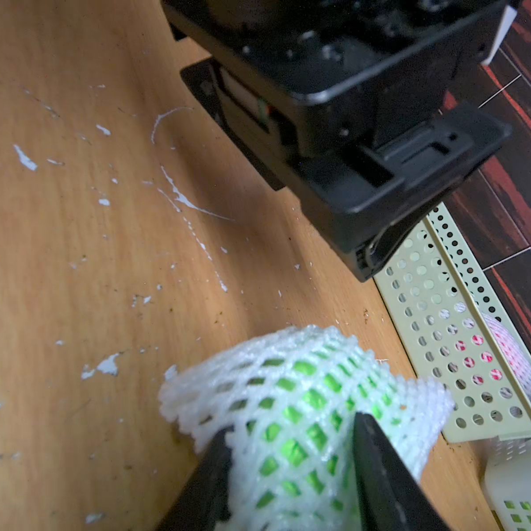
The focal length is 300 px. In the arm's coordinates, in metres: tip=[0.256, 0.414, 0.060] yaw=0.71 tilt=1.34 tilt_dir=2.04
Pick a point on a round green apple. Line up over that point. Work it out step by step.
Round green apple: pixel (305, 367)
Going straight down, the gripper lands at: (292, 432)
Offset right in the picture ≈ -0.005 m, after correcting for the viewing angle (in raw pixels, the point is right of the landing spot)
Offset up in the picture ≈ 0.016 m
Picture right, in the arm's axes = (cos(yaw), sin(yaw)) = (cos(0.71), sin(0.71)) = (0.758, 0.652)
Picture up, in the arm's axes = (-sin(yaw), cos(yaw)) = (-0.652, 0.758)
Move = offset right * picture right + offset up * picture up = -0.005 * (0.758, 0.652) + 0.016 * (-0.652, 0.758) = (-0.014, 0.009) m
Target = tip + move = (0.256, 0.414) + (-0.014, 0.009) = (0.242, 0.423) m
Length of the move = sqrt((-0.014)^2 + 0.009^2) = 0.017 m
Already lined up (within 0.02 m)? 0.017 < 0.02, so yes
